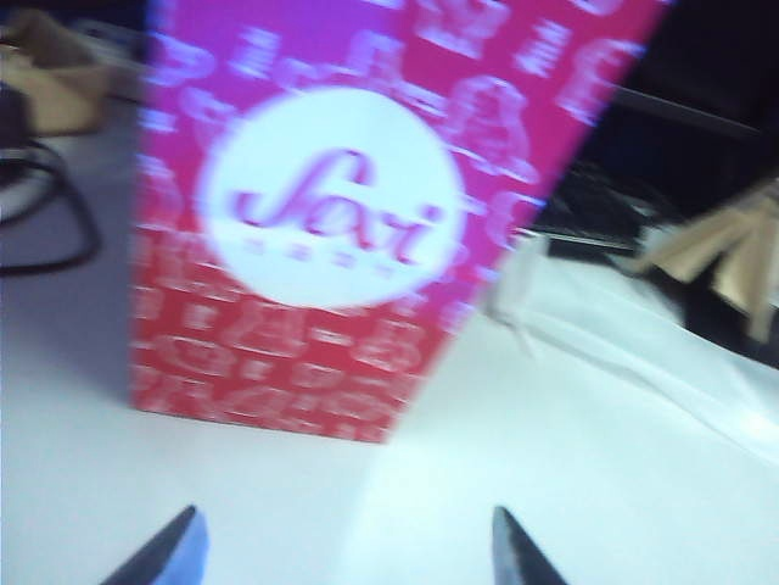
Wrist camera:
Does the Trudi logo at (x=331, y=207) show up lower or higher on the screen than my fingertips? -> Higher
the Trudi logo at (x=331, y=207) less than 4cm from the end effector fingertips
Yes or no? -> No
